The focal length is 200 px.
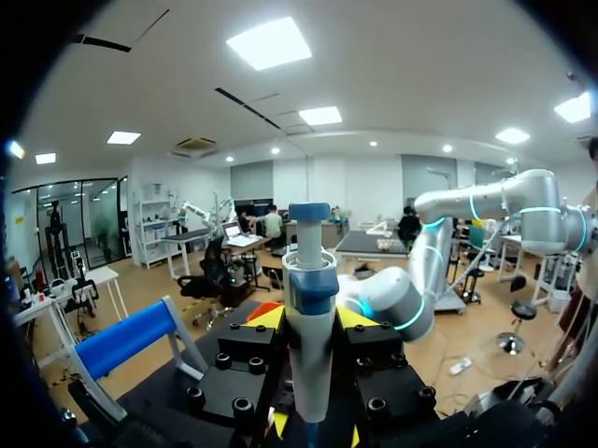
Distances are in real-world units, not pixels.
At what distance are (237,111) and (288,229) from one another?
255.5 cm

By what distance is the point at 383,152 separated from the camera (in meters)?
4.680

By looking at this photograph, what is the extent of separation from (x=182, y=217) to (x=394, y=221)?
4367mm

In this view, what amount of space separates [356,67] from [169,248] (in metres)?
3.802

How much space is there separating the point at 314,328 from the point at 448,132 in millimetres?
4252

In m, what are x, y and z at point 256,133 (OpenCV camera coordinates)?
(-1.025, -1.966, 3.413)

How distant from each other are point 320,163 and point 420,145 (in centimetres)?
264.8

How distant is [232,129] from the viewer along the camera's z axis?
9.928 ft

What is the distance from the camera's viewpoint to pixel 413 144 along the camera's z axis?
3683mm

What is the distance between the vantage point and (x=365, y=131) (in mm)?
3314

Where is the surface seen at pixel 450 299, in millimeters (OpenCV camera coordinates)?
(1727, 798, 1877)

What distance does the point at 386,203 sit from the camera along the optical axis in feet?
16.045

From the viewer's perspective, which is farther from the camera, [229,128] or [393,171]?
[393,171]

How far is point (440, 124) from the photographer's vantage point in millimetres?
2517

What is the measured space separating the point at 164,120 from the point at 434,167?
6.097 metres

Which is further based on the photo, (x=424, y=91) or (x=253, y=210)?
(x=253, y=210)

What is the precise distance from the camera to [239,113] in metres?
2.449

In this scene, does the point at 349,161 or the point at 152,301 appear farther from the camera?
the point at 349,161

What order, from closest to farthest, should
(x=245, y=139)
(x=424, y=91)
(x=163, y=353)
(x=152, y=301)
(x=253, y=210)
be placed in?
(x=163, y=353) < (x=424, y=91) < (x=152, y=301) < (x=245, y=139) < (x=253, y=210)

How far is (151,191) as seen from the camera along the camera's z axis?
344.7 cm

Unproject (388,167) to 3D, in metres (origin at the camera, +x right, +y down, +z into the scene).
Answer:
(2.087, -1.755, 4.754)

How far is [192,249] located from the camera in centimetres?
466.7

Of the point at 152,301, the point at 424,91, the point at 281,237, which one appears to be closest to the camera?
the point at 424,91
